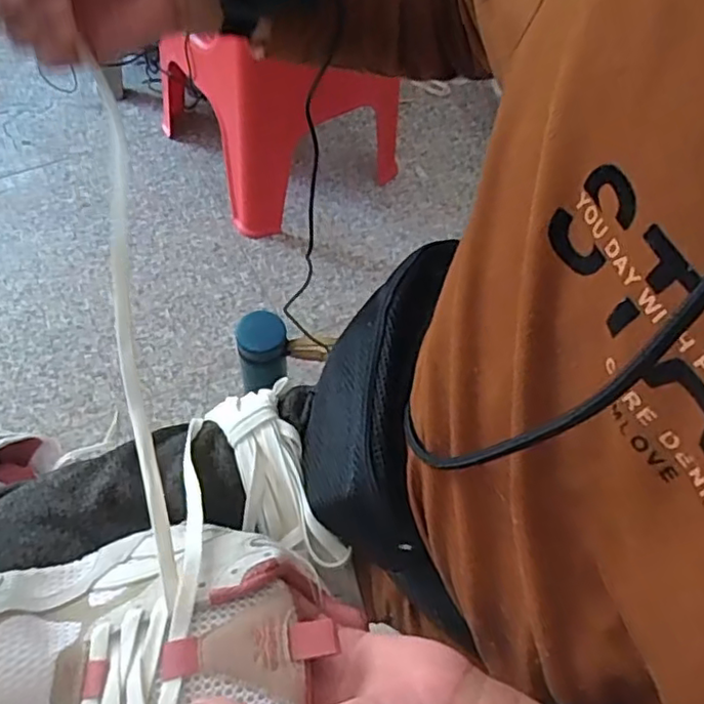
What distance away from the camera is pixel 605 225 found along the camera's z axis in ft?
0.79

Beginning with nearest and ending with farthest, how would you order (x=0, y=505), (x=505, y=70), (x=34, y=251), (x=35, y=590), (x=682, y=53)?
(x=682, y=53) → (x=505, y=70) → (x=35, y=590) → (x=0, y=505) → (x=34, y=251)

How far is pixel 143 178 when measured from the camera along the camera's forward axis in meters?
1.19

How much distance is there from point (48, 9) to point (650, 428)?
358 millimetres

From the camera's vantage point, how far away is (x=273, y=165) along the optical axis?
1032 mm

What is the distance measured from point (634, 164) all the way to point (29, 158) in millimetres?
1266

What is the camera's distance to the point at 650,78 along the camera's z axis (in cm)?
21.6

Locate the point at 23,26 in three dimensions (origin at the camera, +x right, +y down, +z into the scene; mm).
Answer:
(-184, -182, 319)

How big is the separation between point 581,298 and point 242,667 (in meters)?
0.23

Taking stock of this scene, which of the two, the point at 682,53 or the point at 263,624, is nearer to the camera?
the point at 682,53

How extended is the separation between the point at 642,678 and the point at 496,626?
2.52 inches

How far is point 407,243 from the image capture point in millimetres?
1162

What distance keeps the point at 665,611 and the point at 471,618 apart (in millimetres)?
112

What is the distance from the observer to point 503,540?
12.47 inches

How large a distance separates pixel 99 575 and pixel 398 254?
2.848 ft

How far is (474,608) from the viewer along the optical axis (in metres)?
0.34

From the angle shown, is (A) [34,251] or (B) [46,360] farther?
(A) [34,251]

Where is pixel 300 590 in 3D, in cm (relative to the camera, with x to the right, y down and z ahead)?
(-3.0, 13.2, 36.9)

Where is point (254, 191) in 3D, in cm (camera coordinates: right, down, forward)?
(-17.1, -28.1, 106.1)

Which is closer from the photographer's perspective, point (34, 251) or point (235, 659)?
point (235, 659)

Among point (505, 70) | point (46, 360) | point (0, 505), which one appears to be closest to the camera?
point (505, 70)

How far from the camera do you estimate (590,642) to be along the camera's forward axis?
0.975ft

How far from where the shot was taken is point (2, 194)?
3.699 ft
